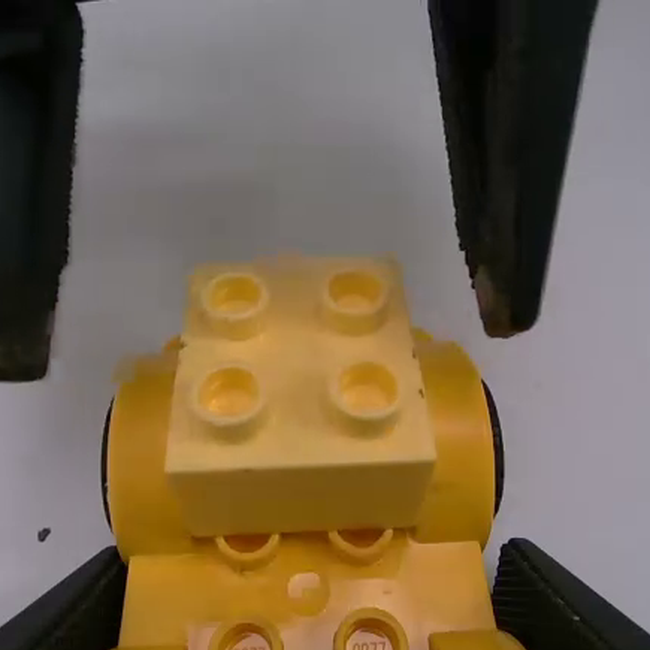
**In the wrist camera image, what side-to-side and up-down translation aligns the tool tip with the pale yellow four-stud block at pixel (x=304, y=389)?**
2 millimeters left, 36 millimeters up

